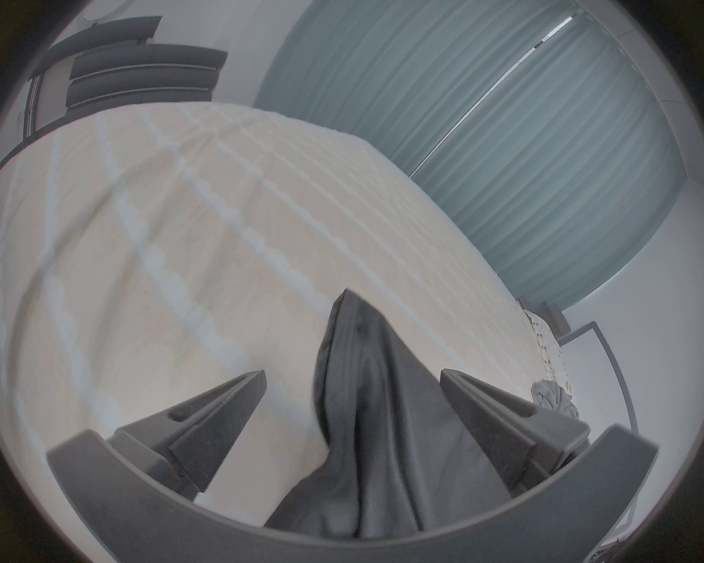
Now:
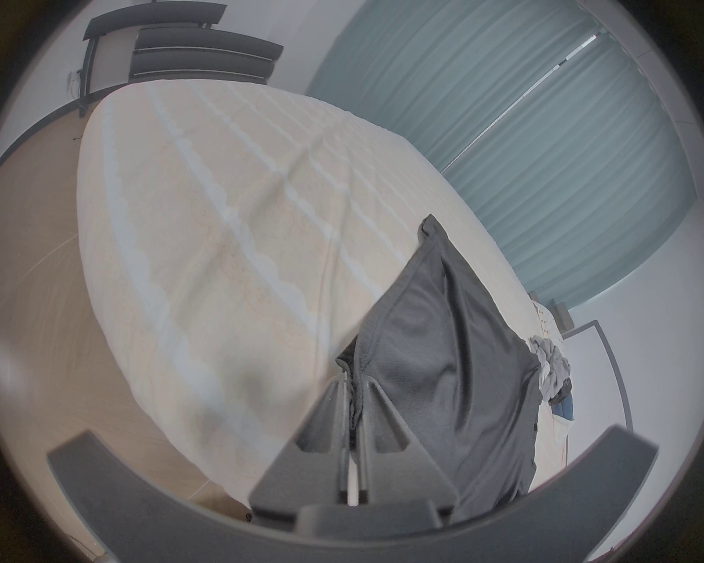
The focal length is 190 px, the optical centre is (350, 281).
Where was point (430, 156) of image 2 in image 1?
[398, 157]
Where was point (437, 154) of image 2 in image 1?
[406, 154]
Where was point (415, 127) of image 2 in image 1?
[378, 125]
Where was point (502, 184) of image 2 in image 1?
[483, 181]
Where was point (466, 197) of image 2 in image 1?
[443, 200]
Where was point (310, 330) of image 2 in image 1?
out of view
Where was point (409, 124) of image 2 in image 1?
[371, 122]
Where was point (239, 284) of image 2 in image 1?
out of view
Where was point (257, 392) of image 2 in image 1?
out of view
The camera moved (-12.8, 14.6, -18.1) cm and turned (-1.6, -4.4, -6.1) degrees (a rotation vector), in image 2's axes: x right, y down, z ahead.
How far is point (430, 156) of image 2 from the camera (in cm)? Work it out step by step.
Same point in image 1: (398, 157)
Lens distortion: too large to triangulate
Depth ≈ 127.8 cm
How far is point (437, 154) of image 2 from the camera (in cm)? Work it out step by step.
Same point in image 1: (406, 154)
Lens distortion: too large to triangulate
Depth ≈ 124.2 cm
